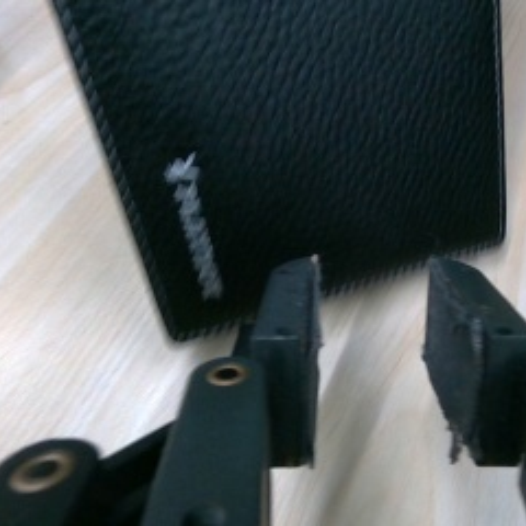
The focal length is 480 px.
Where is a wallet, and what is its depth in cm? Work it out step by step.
Pixel: (310, 132)
Endpoints: (112, 170), (502, 170)
Size in the image = 502 - 112 = 390 px
Physical size ≈ 10.4 cm
Distance = focal length * physical size / size in the image = 480 * 10.4 / 390 = 12.8 cm
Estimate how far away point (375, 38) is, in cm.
11.8
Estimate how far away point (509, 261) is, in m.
0.148
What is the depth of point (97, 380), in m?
0.130
